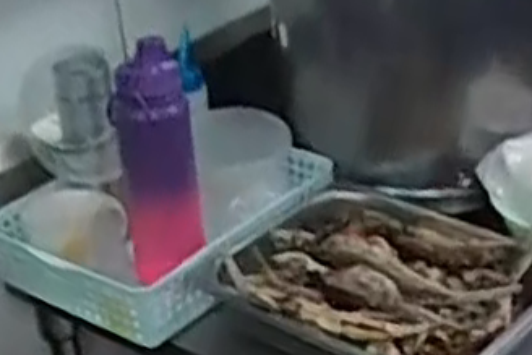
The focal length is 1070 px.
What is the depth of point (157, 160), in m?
1.064
